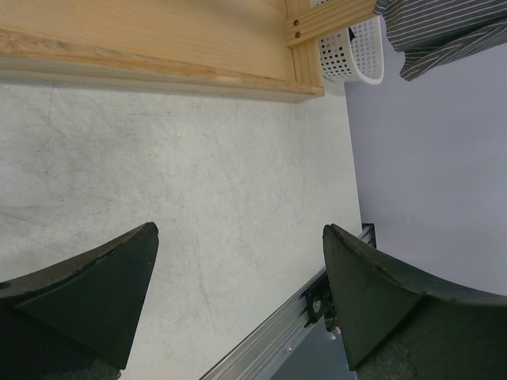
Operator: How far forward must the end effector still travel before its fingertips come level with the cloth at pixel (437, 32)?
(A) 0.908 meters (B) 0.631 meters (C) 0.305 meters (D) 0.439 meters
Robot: (C)
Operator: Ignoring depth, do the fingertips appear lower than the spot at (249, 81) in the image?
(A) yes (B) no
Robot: (A)
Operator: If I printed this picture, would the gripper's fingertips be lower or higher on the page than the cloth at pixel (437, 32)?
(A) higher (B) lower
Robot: (B)
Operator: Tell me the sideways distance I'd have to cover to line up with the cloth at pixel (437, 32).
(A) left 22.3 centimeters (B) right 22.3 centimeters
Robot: (B)
